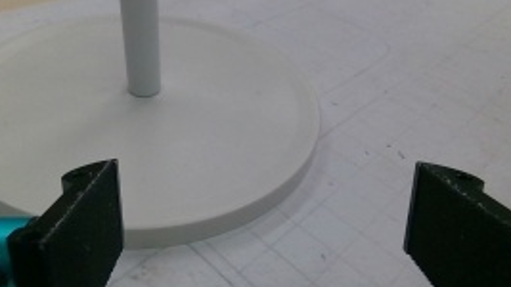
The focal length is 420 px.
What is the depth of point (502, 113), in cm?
29.2
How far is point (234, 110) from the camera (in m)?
0.242
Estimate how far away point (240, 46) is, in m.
0.302
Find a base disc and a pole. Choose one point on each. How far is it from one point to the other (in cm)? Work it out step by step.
Base disc: pixel (221, 138), depth ≈ 22.2 cm
Pole: pixel (140, 14), depth ≈ 21.5 cm
Gap in the image plane ≈ 7.6 cm
Depth gap = 22.2 - 21.5 = 0.7 cm
Straight-line distance = √(gap in the image plane² + depth gap²) = √(7.6² + 0.7²) = 7.6 cm
